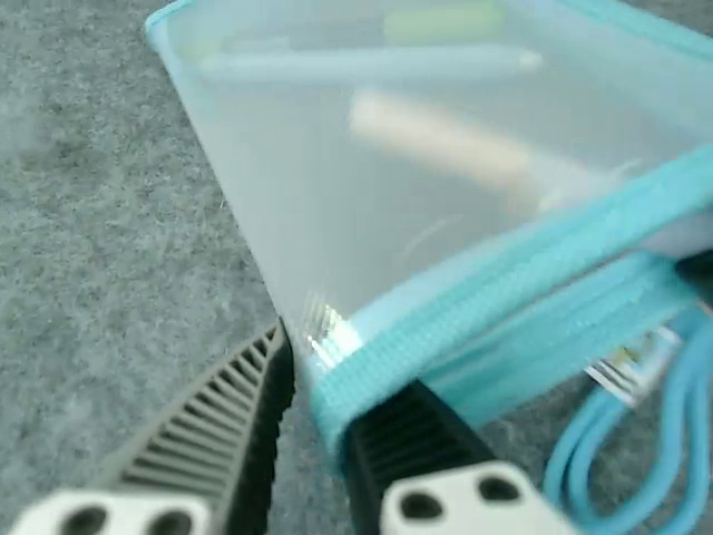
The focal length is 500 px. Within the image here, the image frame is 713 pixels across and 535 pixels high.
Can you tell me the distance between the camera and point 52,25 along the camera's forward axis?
0.730 feet

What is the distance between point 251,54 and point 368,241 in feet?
0.33

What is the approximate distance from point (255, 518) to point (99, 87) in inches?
7.80

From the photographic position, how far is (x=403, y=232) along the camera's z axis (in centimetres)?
16.0

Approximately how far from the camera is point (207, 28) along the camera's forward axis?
212 mm

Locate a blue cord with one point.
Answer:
(673, 429)

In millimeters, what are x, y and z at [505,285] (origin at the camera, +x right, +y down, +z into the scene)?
(26, 2, 86)

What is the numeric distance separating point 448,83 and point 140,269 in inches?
5.31

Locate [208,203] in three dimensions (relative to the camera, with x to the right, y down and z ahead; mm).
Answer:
(-57, -27, 195)

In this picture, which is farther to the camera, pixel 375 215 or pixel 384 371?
pixel 375 215

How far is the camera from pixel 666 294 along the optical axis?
0.11 metres

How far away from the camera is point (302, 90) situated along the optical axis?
0.19m

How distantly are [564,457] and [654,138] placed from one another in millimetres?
112

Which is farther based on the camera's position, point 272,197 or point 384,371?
point 272,197

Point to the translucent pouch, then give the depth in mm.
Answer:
(368, 213), 163 mm

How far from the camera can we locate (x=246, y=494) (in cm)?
7.3

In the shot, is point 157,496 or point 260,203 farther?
point 260,203

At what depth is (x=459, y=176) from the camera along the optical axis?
0.17 meters

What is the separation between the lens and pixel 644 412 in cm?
17.4
